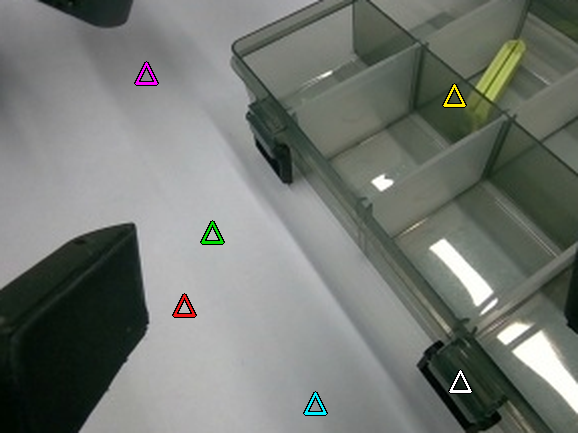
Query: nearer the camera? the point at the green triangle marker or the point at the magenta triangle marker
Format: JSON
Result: {"answer": "point at the green triangle marker"}
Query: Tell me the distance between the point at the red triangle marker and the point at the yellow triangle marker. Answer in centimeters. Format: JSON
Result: {"answer_cm": 13.8}
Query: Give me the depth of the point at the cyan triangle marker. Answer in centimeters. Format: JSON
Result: {"answer_cm": 15.4}
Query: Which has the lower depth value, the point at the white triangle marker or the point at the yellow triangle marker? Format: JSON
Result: {"answer": "point at the white triangle marker"}
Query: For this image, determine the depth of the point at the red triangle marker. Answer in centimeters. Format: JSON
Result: {"answer_cm": 17.9}
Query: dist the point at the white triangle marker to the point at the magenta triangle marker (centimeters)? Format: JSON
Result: {"answer_cm": 22.2}
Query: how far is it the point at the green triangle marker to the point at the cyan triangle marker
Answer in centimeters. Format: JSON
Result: {"answer_cm": 8.3}
